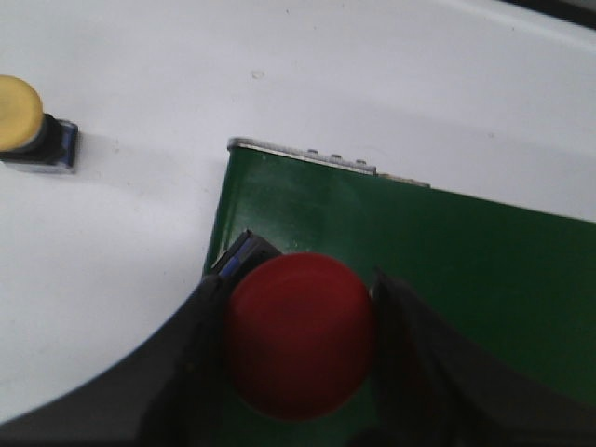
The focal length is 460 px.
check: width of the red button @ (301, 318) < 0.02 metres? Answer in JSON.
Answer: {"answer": false}
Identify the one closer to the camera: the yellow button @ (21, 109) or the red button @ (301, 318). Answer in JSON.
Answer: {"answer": "red button"}
